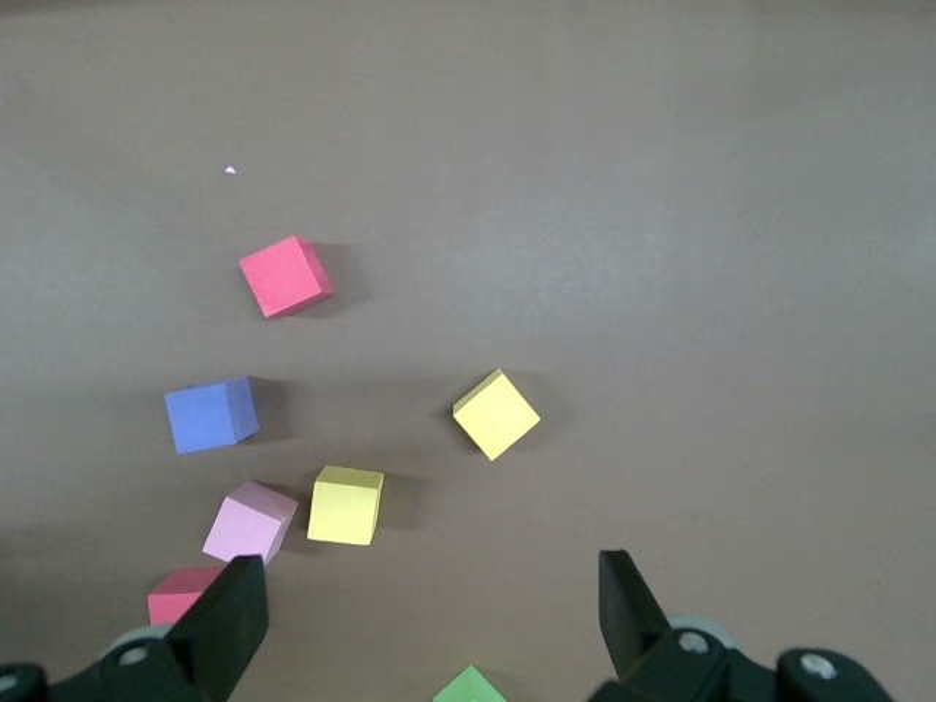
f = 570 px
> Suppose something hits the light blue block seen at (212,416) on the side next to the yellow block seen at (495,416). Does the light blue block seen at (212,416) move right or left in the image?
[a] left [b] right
a
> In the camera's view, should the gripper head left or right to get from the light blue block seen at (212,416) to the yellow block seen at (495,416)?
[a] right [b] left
a
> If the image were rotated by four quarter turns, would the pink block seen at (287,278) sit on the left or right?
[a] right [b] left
b
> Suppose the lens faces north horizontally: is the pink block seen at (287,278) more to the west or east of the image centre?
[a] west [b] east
a
